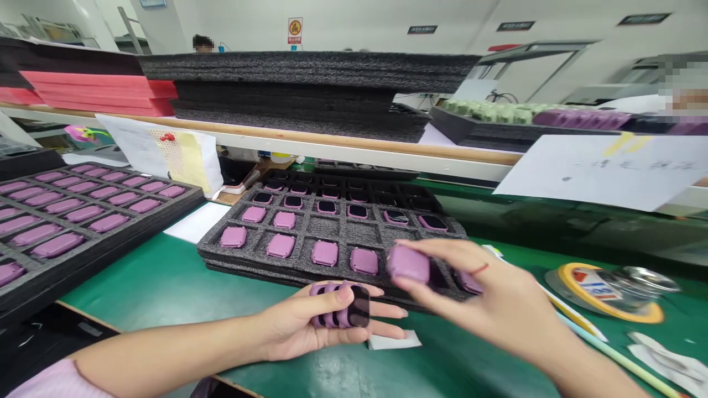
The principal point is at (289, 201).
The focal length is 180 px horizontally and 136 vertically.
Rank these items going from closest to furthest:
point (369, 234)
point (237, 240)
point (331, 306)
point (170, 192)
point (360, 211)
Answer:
point (331, 306) < point (237, 240) < point (369, 234) < point (360, 211) < point (170, 192)

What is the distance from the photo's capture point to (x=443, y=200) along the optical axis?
2.629 feet

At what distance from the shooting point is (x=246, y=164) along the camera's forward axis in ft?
1.665

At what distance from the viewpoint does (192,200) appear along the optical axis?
431mm

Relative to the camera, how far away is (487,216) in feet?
2.470

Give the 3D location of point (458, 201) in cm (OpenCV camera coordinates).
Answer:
(73.0, 0.2, 76.7)

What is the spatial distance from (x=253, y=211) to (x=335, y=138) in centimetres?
22.3

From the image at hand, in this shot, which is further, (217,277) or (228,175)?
(228,175)

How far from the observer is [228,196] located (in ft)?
1.590

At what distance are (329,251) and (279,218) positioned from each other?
0.118 meters

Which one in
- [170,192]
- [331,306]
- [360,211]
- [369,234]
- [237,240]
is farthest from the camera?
[170,192]

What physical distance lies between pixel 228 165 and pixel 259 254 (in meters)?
0.320

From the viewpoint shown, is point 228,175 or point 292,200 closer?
point 292,200

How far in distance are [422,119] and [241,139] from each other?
276 millimetres

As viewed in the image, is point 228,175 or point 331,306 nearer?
point 331,306

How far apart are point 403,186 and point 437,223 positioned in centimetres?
16.8

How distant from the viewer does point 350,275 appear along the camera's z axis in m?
0.232

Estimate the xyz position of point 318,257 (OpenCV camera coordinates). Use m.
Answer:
(0.043, 0.109, 0.259)

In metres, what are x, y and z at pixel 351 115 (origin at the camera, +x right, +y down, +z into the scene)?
(0.088, -0.162, 0.251)

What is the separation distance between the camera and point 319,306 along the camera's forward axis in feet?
0.523

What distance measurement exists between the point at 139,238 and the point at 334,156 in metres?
0.413

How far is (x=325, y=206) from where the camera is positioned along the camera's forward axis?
1.228 feet

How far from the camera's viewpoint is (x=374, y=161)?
0.289 m
